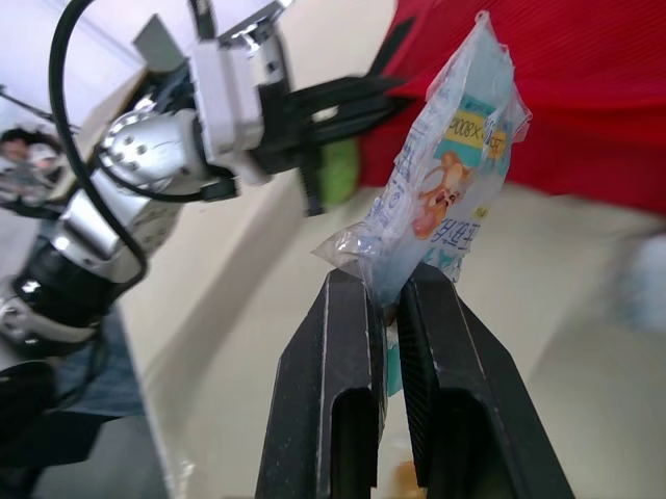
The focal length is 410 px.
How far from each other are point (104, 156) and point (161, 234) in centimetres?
6.5

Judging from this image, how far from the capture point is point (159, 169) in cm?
25.7

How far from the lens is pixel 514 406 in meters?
0.059

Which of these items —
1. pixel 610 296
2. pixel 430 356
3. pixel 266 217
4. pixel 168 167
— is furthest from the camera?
pixel 266 217

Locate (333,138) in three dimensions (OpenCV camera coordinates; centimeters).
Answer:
(-0.2, -6.6, 24.0)

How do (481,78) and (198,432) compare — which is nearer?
(481,78)

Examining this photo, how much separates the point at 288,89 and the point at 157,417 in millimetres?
281

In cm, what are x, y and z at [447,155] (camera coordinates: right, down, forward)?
(2.1, -1.8, 7.7)

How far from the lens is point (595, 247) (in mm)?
160

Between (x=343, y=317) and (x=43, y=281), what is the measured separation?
0.284 meters

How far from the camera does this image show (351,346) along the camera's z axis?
6.3cm

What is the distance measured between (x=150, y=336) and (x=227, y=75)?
0.304m

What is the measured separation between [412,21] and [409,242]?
251 mm

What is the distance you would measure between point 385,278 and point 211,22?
0.202 metres

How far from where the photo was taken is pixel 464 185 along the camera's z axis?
0.082 m

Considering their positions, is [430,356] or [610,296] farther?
[610,296]

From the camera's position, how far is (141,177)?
0.259 metres

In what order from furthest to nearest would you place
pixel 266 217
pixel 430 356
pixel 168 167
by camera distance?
pixel 266 217, pixel 168 167, pixel 430 356

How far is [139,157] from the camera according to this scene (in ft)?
0.843

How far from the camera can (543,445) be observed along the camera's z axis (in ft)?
0.182

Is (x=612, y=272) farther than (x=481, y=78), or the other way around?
(x=612, y=272)

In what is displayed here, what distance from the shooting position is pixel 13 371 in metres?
0.264

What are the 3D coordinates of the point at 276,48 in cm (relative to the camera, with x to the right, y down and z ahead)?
(-3.5, -11.9, 23.6)
